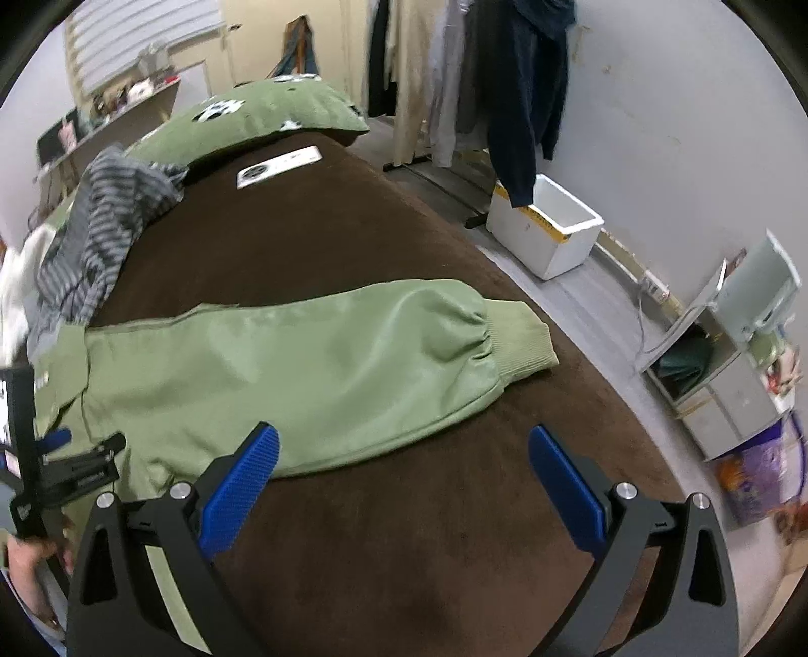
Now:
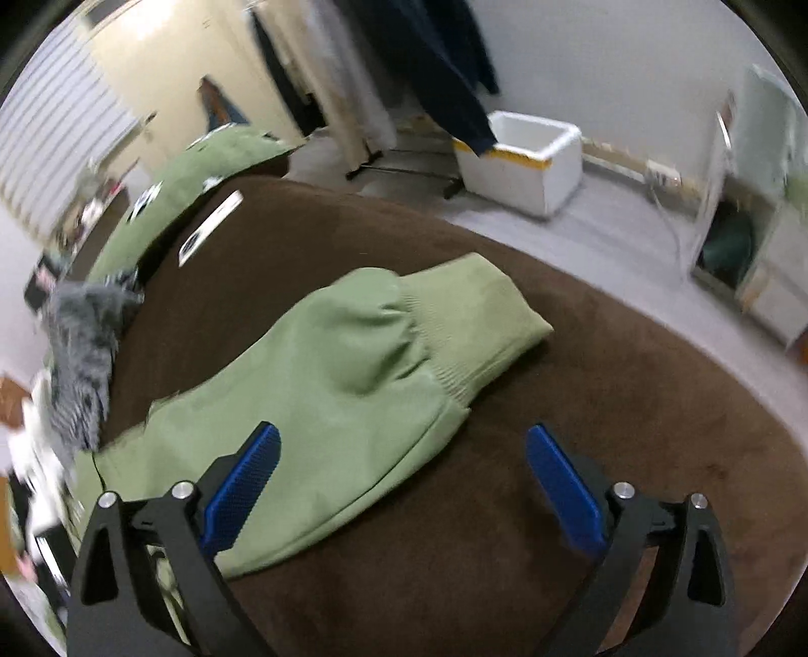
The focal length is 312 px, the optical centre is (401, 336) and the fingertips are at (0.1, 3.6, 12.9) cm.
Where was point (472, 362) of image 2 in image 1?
[515, 365]
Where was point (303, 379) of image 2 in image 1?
[402, 337]
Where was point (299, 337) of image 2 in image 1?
[404, 308]
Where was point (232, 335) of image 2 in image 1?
[306, 277]
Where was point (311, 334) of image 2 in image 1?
[415, 309]
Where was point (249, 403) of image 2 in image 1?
[328, 338]
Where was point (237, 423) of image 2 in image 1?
[314, 350]
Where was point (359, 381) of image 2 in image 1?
[445, 352]
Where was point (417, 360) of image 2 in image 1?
[487, 352]
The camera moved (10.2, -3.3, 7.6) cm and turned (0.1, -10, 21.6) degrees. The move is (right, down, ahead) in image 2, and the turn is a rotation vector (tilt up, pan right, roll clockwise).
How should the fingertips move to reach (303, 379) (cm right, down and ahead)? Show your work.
In image 1: (402, 337)
Lens distortion: small
Corrected for the turn = (402, 337) rotated by (-0.1, 10, -21.6) degrees = (456, 327)
Parallax in x = 456 - 303 = 153 px
Pixels from centre = 456 - 401 = 55 px
Depth = (focal length * move right - pixels from centre * move ahead) / parallax = (312 * 10.2 - 55 * 7.6) / 153 = (3182.4 - 418) / 153 = 2764.4 / 153 = 18.1 cm
Right of the camera ≈ -5.9 cm
Down from the camera ≈ 2.6 cm
Offset = (right, down, depth) - fingertips = (-5.9, 2.6, 18.1) - (0.1, 3.6, 12.9) = (-6.0, -1.0, 5.2) cm
Would the fingertips close on that exact spot? no
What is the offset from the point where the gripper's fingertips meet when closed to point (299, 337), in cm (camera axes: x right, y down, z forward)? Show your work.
In image 1: (404, 308)
Lens distortion: small
Corrected for the turn = (404, 308) rotated by (-0.1, 10, -21.6) degrees = (447, 299)
Parallax in x = 447 - 299 = 148 px
Pixels from centre = 447 - 401 = 46 px
Depth = (focal length * move right - pixels from centre * move ahead) / parallax = (312 * 10.2 - 46 * 7.6) / 148 = (3182.4 - 349.6) / 148 = 2832.8 / 148 = 19.1 cm
Right of the camera ≈ -6.5 cm
Down from the camera ≈ 0.1 cm
Offset = (right, down, depth) - fingertips = (-6.5, 0.1, 19.1) - (0.1, 3.6, 12.9) = (-6.6, -3.5, 6.2) cm
Would the fingertips close on that exact spot? no
